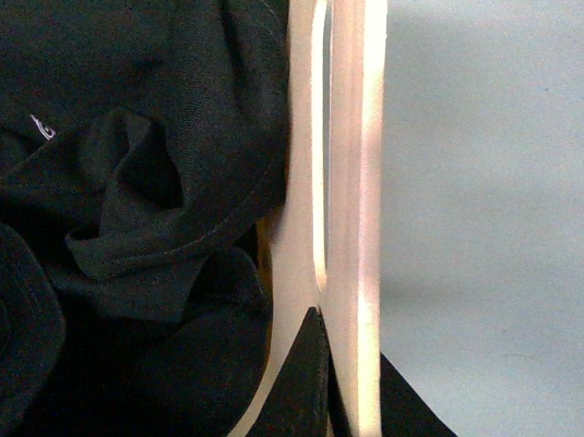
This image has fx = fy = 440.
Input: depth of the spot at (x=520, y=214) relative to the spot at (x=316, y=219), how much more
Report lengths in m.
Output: 0.229 m
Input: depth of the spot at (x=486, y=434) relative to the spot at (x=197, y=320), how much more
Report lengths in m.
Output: 0.115 m
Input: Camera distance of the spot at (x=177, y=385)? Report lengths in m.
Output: 0.194 m
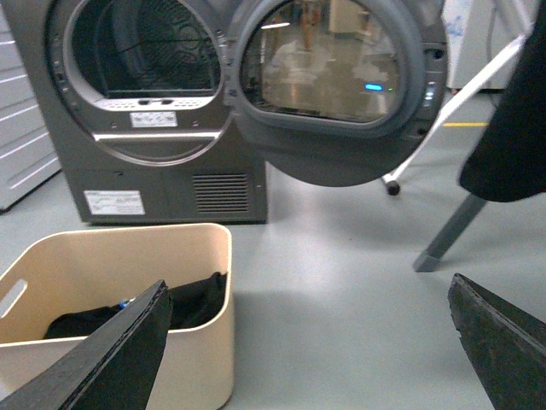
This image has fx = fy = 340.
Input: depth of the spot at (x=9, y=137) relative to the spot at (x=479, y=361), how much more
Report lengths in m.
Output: 1.003 m
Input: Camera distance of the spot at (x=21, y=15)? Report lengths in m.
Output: 0.740 m
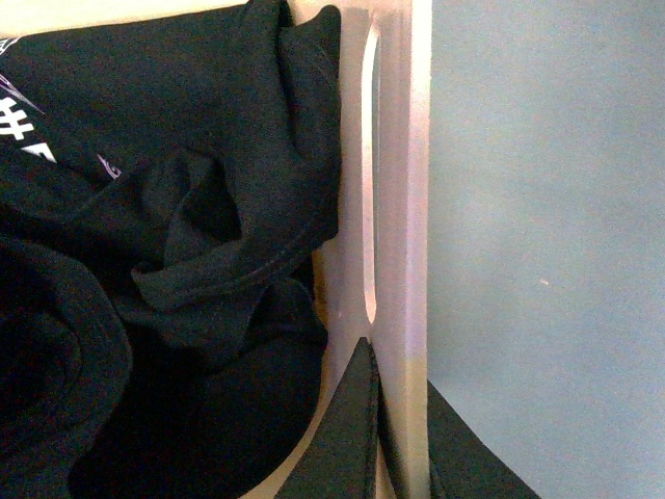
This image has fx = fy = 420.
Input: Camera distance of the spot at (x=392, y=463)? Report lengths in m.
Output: 0.079 m
